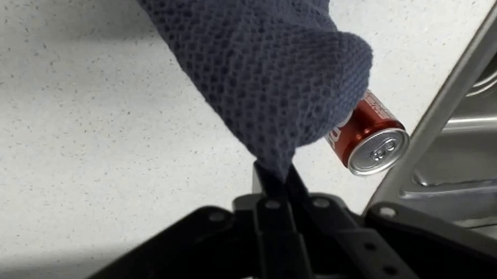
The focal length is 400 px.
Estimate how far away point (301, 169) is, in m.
0.491
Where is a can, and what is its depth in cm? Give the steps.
Position in the image: (369, 138)
Edges: (343, 164), (392, 115)
Span in pixels = sqrt((392 - 343)^2 + (164 - 115)^2) = 69 px
Real span: about 5.5 cm
Distance from the camera = focal length * real span / span in pixels = 400 * 5.5 / 69 = 31.9 cm
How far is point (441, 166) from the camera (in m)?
0.632
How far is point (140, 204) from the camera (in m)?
0.465
